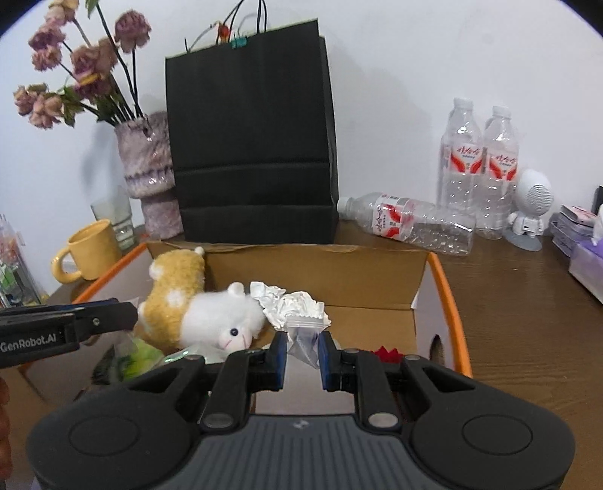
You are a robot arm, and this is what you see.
Prompt: Out of the yellow plush near (176, 286) and the open cardboard box near (448, 297), which one is the farther away?
Response: yellow plush

Prompt: Out of point (259, 216) and point (76, 182), which one is the farther away?
Response: point (76, 182)

Prompt: Out of point (374, 119) and the white plush near (222, 320), which one is the farther away?
Response: point (374, 119)

Prompt: Out of point (231, 374) and point (525, 299), which one is the farther away?
Response: point (525, 299)

Prompt: Out of point (415, 408) and point (222, 299), which one is the farther away?
Response: point (222, 299)

Prompt: Give me the direct distance from point (374, 119) to the white plush near (222, 320). I need it in inches. Round it. Digits only.
Response: 15

Prompt: How far does the yellow plush near (176, 286) sit from the open cardboard box near (448, 297)? I need it in inches. Round it. Digits only.
Response: 9

